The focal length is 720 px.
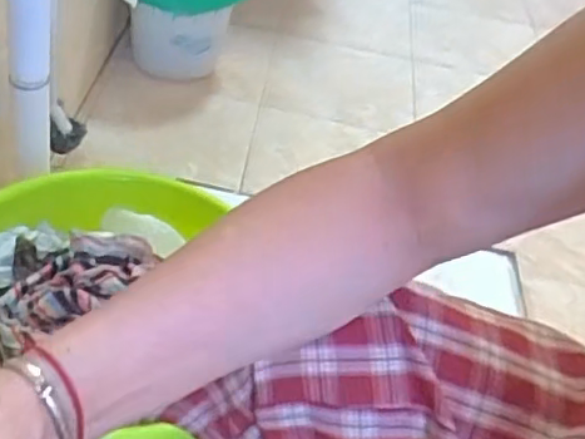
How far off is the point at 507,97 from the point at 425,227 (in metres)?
0.07

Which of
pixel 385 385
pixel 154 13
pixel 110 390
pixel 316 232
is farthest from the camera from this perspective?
pixel 154 13

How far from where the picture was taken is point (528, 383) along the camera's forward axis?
431 millimetres

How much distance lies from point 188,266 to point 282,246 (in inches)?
1.82

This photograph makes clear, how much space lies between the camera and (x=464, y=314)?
44.9 centimetres

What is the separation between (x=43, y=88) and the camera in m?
0.83

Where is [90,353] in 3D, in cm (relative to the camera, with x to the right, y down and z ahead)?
(-8.7, 5.7, 30.0)

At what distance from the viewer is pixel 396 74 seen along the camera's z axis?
150.4 cm

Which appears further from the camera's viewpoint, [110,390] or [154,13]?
[154,13]

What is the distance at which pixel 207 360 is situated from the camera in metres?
0.34

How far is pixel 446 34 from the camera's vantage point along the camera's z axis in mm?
1677

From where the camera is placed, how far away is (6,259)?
2.133ft

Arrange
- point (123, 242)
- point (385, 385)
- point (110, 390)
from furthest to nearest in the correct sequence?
1. point (123, 242)
2. point (385, 385)
3. point (110, 390)

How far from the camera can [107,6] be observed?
4.241 ft

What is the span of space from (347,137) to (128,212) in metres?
0.72

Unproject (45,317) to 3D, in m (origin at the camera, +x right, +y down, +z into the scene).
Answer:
(-0.194, 0.077, 0.542)

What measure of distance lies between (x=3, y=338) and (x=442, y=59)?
1.22 meters

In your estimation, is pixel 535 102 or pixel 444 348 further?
pixel 444 348

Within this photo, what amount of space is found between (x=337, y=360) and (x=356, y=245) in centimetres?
8.4

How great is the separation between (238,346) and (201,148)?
37.71 inches

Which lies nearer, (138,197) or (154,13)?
(138,197)

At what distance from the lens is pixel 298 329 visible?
36.4 cm

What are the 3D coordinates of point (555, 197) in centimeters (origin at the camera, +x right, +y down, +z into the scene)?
(11.0, -1.0, 33.8)
